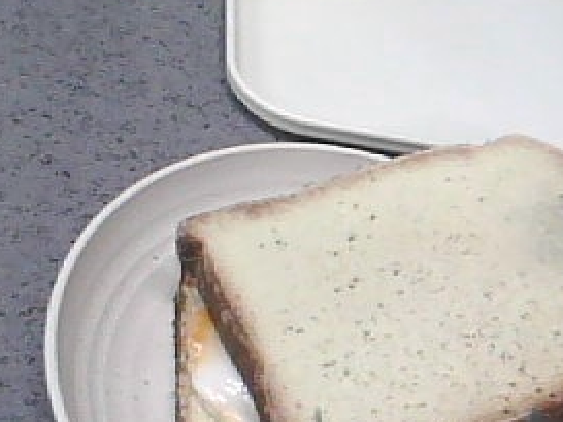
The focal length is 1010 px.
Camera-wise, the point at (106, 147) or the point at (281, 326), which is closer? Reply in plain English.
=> The point at (281, 326).
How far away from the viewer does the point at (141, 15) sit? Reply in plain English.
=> Looks like 0.46 metres.
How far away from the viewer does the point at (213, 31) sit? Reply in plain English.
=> Estimated at 0.47 metres.
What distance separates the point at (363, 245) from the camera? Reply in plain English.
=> 0.31 metres, roughly.
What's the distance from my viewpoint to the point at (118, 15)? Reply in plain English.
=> Close to 0.45 metres.
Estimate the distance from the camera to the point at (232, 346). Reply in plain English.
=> It's roughly 0.30 metres from the lens.
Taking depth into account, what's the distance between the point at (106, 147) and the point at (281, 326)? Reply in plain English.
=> I'd say 0.13 metres.
